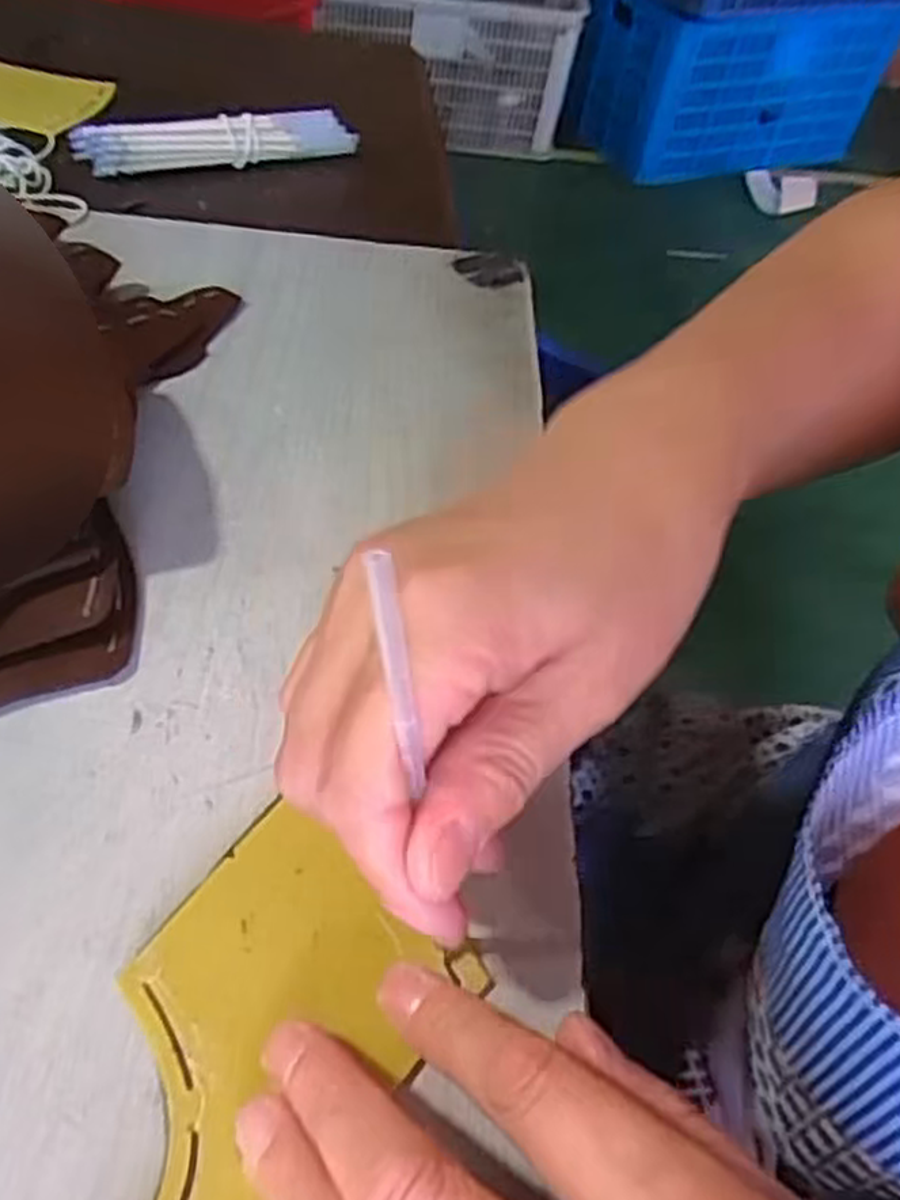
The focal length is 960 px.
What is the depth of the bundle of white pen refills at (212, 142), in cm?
49.2
